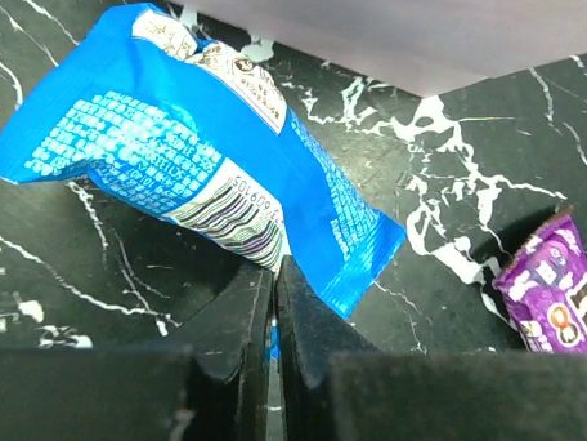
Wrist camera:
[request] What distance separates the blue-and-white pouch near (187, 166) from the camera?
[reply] 99 mm
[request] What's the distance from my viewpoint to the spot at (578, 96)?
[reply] 254 mm
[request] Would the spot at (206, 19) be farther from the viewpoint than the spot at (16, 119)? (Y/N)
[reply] Y
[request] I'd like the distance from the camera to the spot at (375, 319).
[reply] 225 mm
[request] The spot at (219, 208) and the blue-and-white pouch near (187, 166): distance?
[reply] 13 mm
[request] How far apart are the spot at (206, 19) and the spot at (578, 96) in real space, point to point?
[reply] 189 mm
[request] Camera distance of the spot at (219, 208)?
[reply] 109 mm
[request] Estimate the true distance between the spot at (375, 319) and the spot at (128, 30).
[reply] 164 mm
